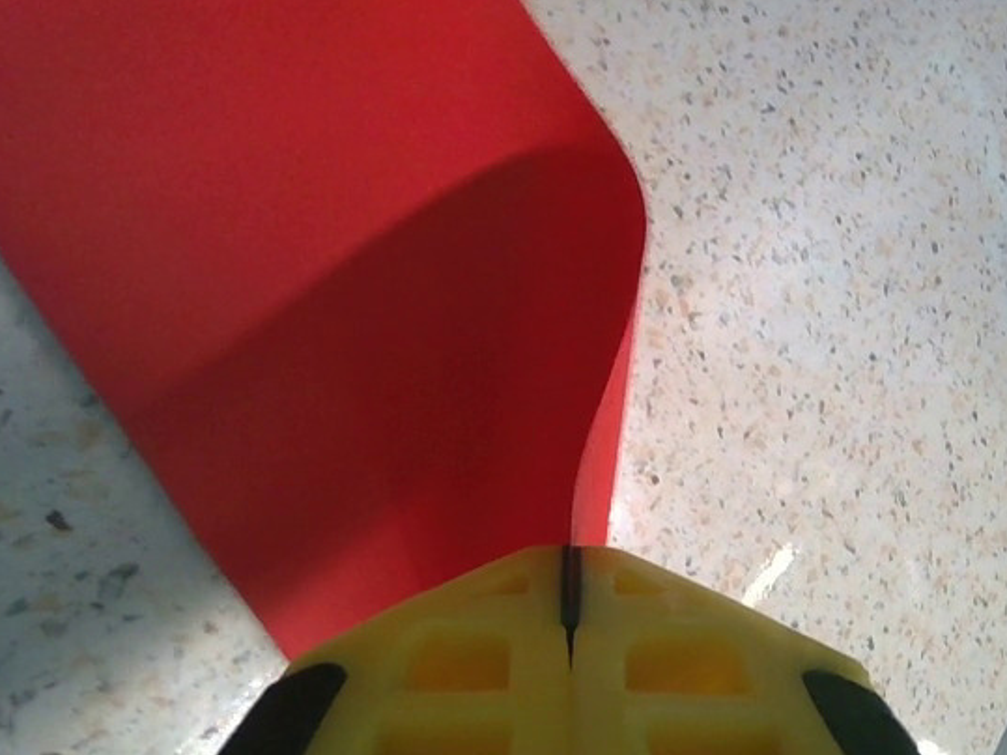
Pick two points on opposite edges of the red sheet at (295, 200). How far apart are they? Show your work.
Real size ≈ 10.0 cm
Endpoints: (71, 353), (539, 34)
Size in the image = √((539 − 71)² + (353 − 34)²) = 566 px
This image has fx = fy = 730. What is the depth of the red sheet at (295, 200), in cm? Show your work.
Depth = focal length × real size / size in the image = 730 × 10.0 / 566 = 12.9 cm
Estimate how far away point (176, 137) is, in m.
0.109
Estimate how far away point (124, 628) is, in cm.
10.6
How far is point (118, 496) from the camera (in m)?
0.106
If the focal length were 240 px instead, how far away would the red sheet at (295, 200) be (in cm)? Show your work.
Depth = focal length × real size / size in the image = 240 × 10.0 / 566 = 4.2 cm
